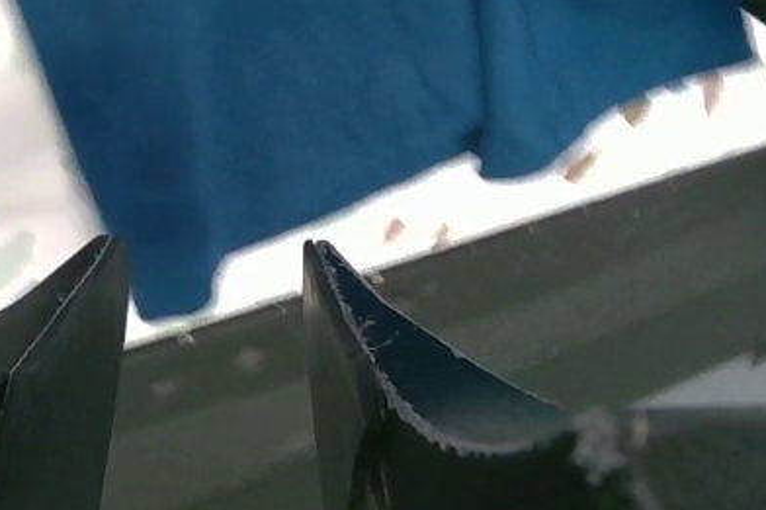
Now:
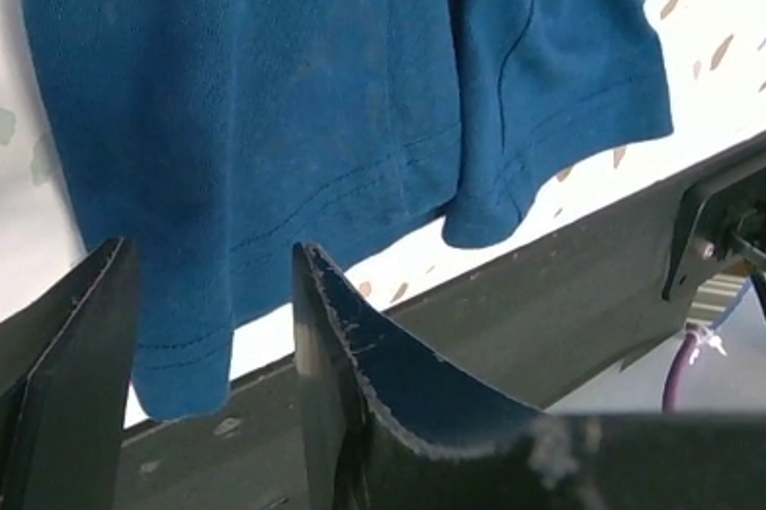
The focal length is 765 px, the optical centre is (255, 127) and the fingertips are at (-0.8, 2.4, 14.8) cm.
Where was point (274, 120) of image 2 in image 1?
[256, 20]
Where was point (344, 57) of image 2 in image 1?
out of view
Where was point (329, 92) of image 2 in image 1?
out of view
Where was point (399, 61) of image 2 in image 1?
out of view
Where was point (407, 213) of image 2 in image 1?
[425, 137]
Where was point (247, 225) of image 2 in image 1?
[240, 135]
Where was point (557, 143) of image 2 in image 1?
[607, 71]
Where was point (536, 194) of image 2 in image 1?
[585, 125]
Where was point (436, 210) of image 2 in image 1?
[462, 138]
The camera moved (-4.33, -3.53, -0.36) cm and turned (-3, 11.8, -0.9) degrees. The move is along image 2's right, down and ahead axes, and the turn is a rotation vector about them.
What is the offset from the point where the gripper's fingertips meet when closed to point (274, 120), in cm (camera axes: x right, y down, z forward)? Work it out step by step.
In image 1: (256, 20)
Lens distortion: small
Corrected for the turn = (256, 20) rotated by (3, -11.8, 0.9) degrees = (98, -25)
Shift in x = 98 - 274 = -176 px
Pixels from centre = 98 - 255 = -157 px
Depth = (focal length × move right - pixels from centre × move ahead) / shift = (765 × (-4.33) - (-157) × (-0.36)) / (-176) = (-3312.45 - 56.52) / (-176) = -3368.97 / (-176) = 19.1 cm
Right of the camera = (x - centre x) × depth / focal length = (274 - 255) × 19.1 / 765 = 0.5 cm
Down from the camera = (y - centre y) × depth / focal length = (120 - 127) × 19.1 / 765 = -0.2 cm
Offset = (right, down, depth) - fingertips = (0.5, -0.2, 19.1) - (-0.8, 2.4, 14.8) = (1.3, -2.6, 4.3) cm
Would the fingertips close on that exact spot? no
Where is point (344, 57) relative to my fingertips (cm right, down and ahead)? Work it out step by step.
In image 1: out of view, so can't triangulate
Estimated depth ≈ 19.4 cm
Right of the camera = (x - centre x) × depth / focal length = (344 - 255) × 19.4 / 765 = 2.3 cm
Down from the camera = (y - centre y) × depth / focal length = (57 - 127) × 19.4 / 765 = -1.8 cm
Offset = (right, down, depth) - fingertips = (2.3, -1.8, 19.4) - (-0.8, 2.4, 14.8) = (3.1, -4.2, 4.6) cm
Would the fingertips close on that exact spot? no
